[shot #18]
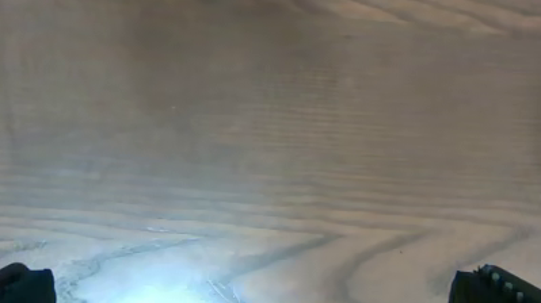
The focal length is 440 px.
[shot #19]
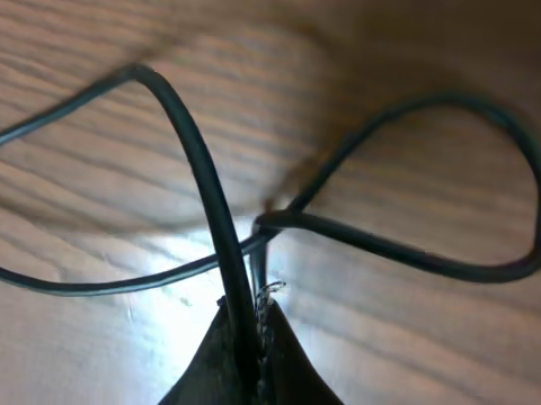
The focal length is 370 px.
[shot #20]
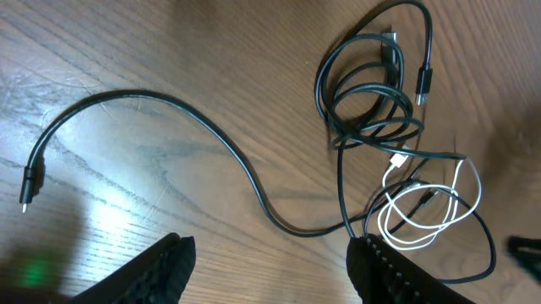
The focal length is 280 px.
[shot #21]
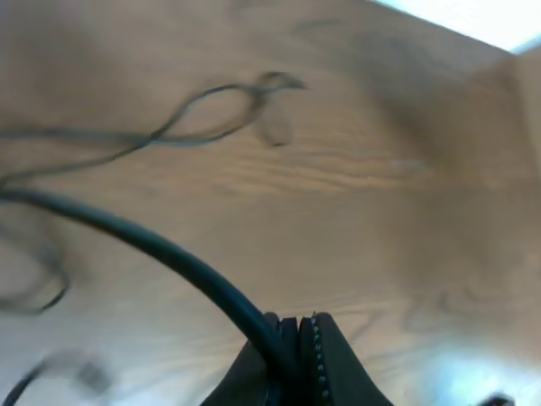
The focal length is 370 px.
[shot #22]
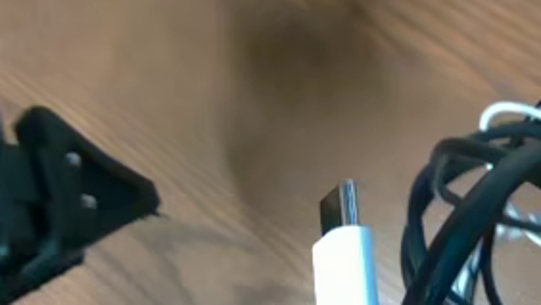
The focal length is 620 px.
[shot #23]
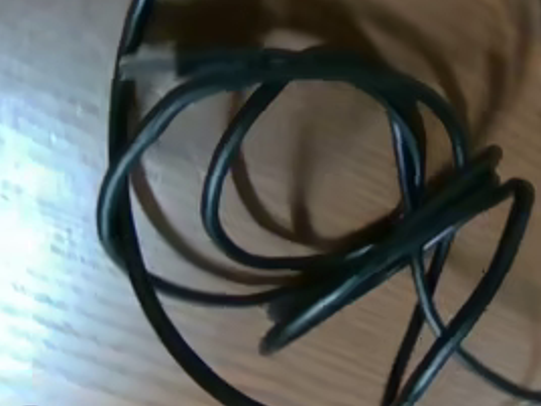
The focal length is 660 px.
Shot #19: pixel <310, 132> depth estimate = 5.1 inches
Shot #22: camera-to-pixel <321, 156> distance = 18.3 inches
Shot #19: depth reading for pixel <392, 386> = 5.9 inches
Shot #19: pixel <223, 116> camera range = 5.1 inches
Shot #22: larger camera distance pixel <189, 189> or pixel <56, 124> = Pixel <189, 189>
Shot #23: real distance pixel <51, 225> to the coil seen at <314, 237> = 3.1 inches
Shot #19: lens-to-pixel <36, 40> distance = 5.1 inches
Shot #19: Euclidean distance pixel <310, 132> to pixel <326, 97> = 0.5 inches
